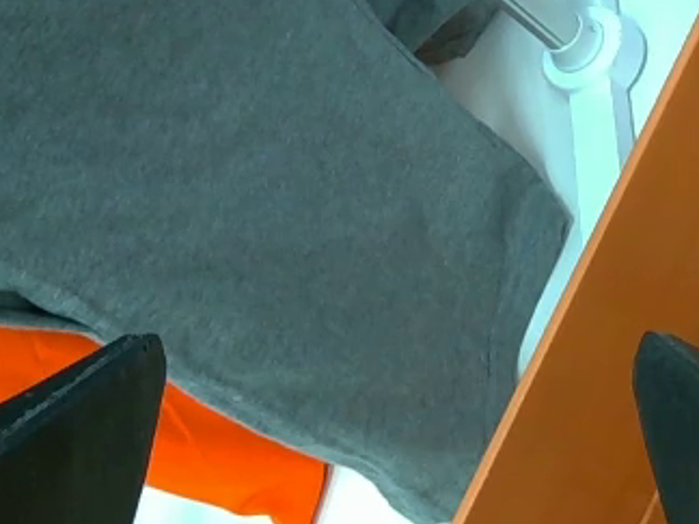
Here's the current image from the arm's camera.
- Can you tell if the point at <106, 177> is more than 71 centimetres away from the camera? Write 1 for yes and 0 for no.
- 0
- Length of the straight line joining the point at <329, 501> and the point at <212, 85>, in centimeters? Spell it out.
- thirty centimetres
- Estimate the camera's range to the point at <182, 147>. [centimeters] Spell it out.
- thirty-six centimetres
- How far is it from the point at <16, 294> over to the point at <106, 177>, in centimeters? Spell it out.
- six centimetres
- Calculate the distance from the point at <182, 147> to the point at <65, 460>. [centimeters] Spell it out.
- twenty-six centimetres
